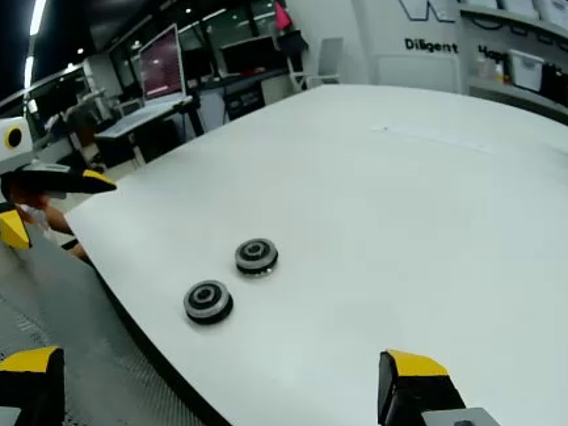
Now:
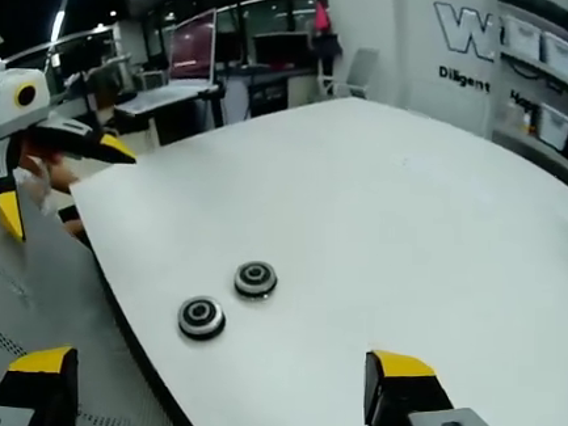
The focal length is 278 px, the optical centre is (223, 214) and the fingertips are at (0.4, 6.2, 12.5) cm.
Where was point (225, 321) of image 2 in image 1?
[232, 300]
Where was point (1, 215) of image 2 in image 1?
[4, 230]
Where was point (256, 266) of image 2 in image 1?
[255, 243]
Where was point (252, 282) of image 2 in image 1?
[253, 258]
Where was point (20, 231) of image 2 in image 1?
[26, 238]
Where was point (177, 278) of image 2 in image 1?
[177, 272]
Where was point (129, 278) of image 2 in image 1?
[130, 281]
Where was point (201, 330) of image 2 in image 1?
[208, 313]
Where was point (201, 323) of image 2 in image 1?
[207, 305]
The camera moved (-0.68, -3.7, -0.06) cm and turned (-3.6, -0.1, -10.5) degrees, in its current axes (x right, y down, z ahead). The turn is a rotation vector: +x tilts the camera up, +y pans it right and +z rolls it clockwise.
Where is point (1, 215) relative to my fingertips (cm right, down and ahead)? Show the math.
Same point in image 1: (4, 230)
Lens distortion: too large to triangulate
Estimated depth: about 17.9 cm
Right of the camera: about -18.6 cm
Down from the camera: about 0.1 cm
Offset = (right, down, depth) - fingertips = (-18.6, 0.1, 17.9) - (0.4, 6.2, 12.5) = (-19.0, -6.1, 5.4) cm
Would closing now pinch that exact spot? no
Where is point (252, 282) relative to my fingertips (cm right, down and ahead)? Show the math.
Same point in image 1: (253, 258)
Lens distortion: small
Corrected for the turn = (253, 258) rotated by (3.6, 0.1, 10.5) degrees = (246, 245)
Shift in y = 245 - 282 = -37 px
Pixels from centre = 245 - 214 = 31 px
Depth = (focal length * move down - pixels from centre * move ahead) / shift = (278 * (-3.7) - 31 * (-0.06)) / (-37) = (-1028.6 - (-1.86)) / (-37) = -1026.74 / (-37) = 27.7 cm
Right of the camera = (x - centre x) * depth / focal length = (252 - 223) * 27.7 / 278 = 2.9 cm
Down from the camera = (y - centre y) * depth / focal length = (282 - 214) * 27.7 / 278 = 6.8 cm
Offset = (right, down, depth) - fingertips = (2.9, 6.8, 27.7) - (0.4, 6.2, 12.5) = (2.5, 0.6, 15.2) cm
Would closing now pinch that exact spot? no
